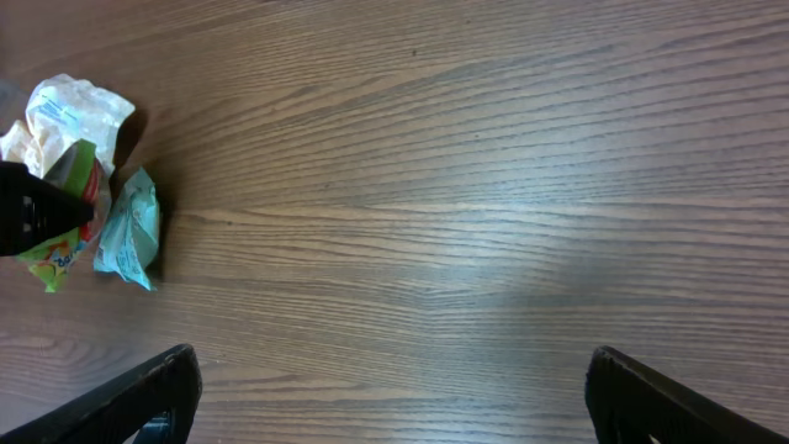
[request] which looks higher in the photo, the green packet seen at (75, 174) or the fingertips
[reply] The green packet seen at (75, 174)
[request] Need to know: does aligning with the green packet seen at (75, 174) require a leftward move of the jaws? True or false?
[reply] True
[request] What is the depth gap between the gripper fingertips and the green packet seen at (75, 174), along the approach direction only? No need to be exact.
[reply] 27 cm
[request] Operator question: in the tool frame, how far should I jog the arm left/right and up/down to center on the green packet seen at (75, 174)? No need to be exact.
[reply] 29 cm to the left, 4 cm down
